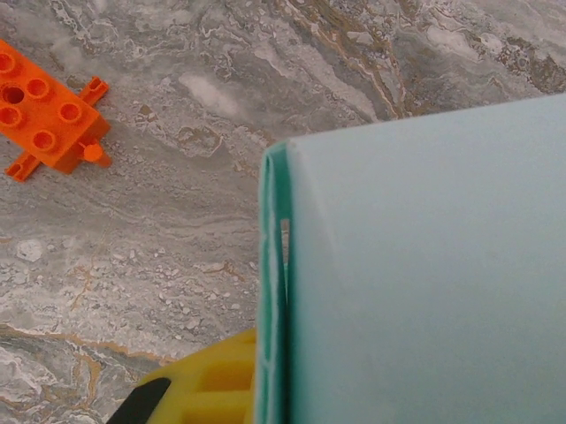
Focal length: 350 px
(1) Of point <192, 125> and point <385, 29>, is the latter farther from the camera? (Y/N)
Solution: Y
(2) Find the distance between point <33, 140> and point <286, 78>. No need to be exact. Tell me briefly.
Solution: ~13 cm
(3) Calculate the distance from point <385, 29> to point <194, 20>. No need to be exact. Tell me briefly.
Solution: Looks like 11 cm.
